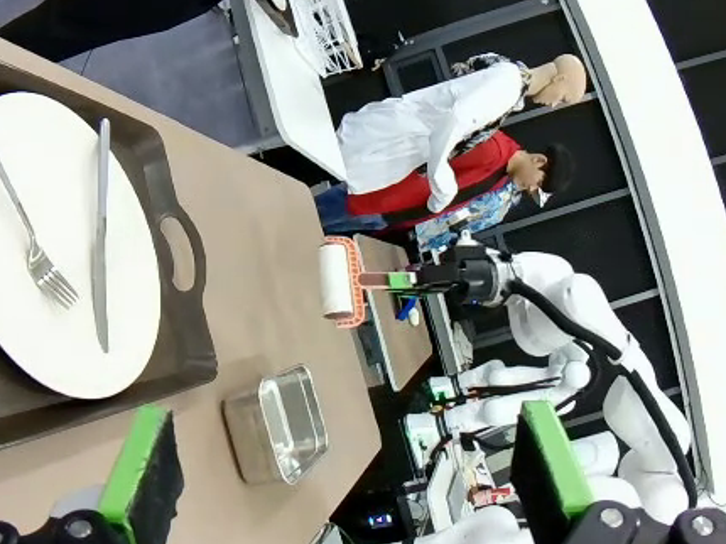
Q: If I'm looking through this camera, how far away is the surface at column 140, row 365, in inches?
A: 19.9 inches
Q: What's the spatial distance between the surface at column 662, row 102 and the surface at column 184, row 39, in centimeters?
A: 342.4 centimeters
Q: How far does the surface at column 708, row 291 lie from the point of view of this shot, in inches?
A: 157.6 inches
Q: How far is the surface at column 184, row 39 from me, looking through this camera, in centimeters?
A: 283.5 centimeters
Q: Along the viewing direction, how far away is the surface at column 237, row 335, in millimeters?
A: 765 millimeters
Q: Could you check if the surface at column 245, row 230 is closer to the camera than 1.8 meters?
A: yes
